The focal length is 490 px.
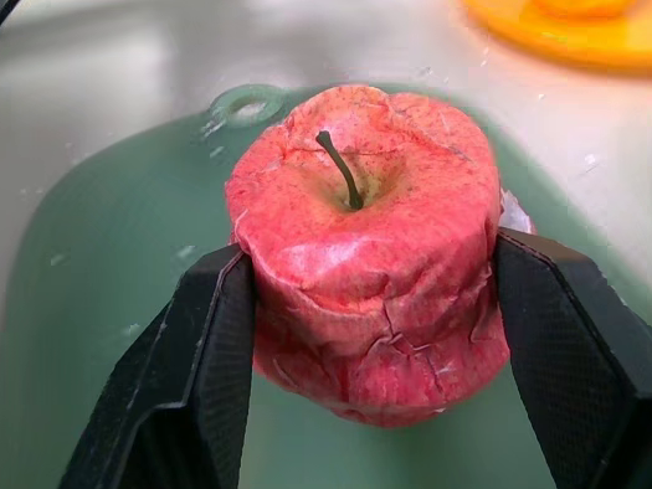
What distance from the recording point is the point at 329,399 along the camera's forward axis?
0.307 feet

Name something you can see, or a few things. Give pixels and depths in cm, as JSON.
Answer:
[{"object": "cracked red-pink toy apple", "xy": [368, 263], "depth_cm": 8.0}]

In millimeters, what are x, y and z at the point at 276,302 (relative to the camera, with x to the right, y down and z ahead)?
(-9, 10, 89)

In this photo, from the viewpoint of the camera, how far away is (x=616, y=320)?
0.065 meters

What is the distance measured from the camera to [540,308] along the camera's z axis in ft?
0.252

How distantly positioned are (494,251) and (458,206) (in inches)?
0.58

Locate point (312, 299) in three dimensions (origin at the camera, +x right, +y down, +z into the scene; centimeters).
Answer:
(-0.2, 0.9, 8.3)

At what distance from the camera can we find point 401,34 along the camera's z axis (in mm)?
288

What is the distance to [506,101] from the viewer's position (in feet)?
0.774

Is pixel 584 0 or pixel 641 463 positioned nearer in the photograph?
pixel 641 463

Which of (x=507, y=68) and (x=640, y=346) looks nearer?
(x=640, y=346)

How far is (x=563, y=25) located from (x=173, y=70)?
0.224 m

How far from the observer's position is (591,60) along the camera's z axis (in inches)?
9.82

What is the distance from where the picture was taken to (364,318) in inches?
3.27

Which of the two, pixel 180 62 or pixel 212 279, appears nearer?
pixel 212 279

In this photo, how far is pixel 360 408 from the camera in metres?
0.092

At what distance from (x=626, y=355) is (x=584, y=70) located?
23.6cm

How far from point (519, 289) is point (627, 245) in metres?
0.114
